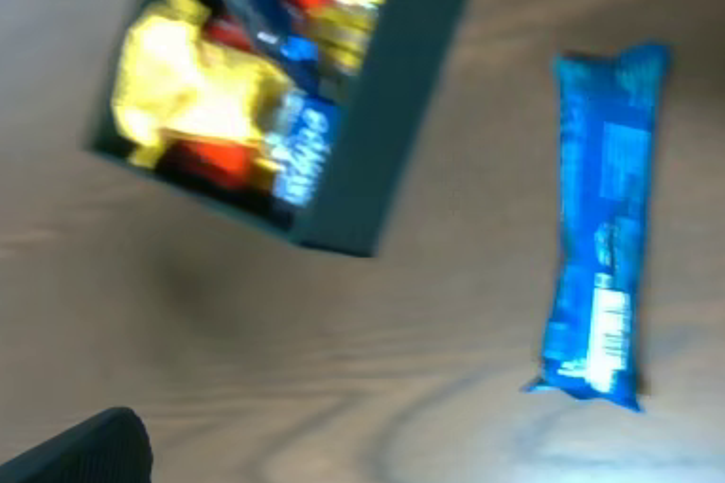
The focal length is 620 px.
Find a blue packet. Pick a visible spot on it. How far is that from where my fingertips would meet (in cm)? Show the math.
Where the fingertips would meet: at (432, 457), depth ~ 9.5 cm
Blue packet: at (610, 86), depth ~ 29.9 cm
Forward = object depth - fingertip depth = 29.9 - 9.5 = 20.4 cm
Right of the fingertips ~ 8.6 cm
Down from the fingertips ~ -10.6 cm
Straight-line distance = sqrt(forward**2 + right**2 + down**2) = sqrt(20.4**2 + 8.6**2 + (-10.6)**2) = 24.5 cm
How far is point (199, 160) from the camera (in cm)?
39.2
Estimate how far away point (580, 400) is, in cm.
32.4
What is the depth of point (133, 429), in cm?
9.3
